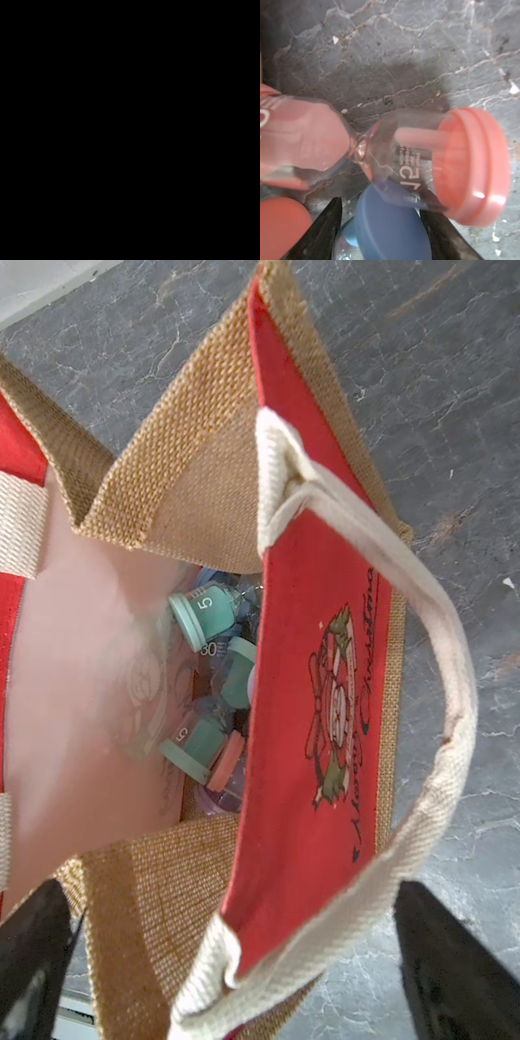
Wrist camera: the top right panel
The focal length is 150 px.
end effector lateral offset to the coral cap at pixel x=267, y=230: left: 63 mm
